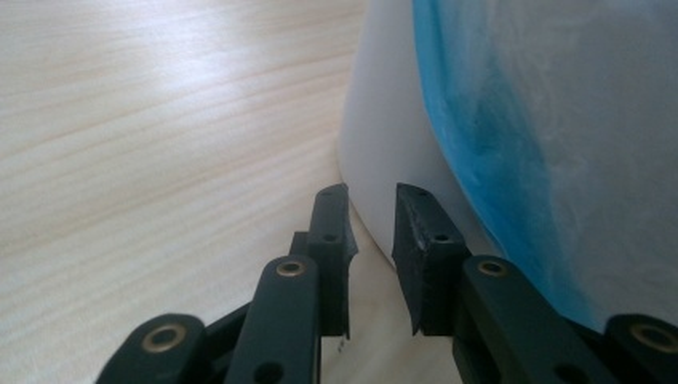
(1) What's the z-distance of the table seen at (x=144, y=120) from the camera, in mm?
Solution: 159 mm
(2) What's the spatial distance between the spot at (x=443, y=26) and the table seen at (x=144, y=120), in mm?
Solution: 140 mm
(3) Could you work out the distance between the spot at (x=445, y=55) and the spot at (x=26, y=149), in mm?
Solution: 163 mm
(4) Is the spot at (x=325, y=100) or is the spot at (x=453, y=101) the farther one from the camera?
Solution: the spot at (x=325, y=100)
